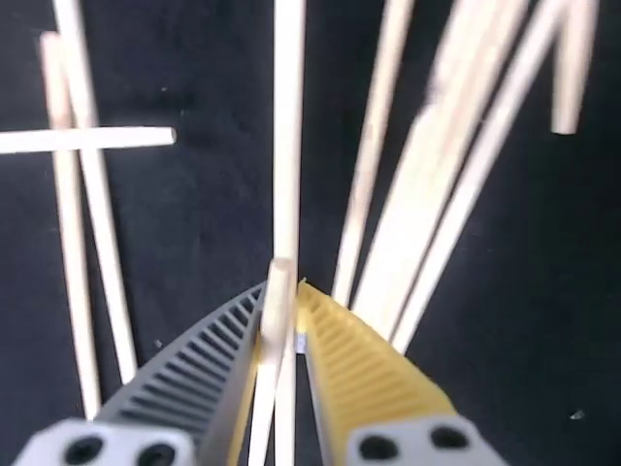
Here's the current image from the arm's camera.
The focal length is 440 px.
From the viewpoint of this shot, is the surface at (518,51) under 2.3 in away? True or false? False.
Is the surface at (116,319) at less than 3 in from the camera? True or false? False.
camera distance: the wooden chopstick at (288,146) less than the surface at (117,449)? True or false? False.
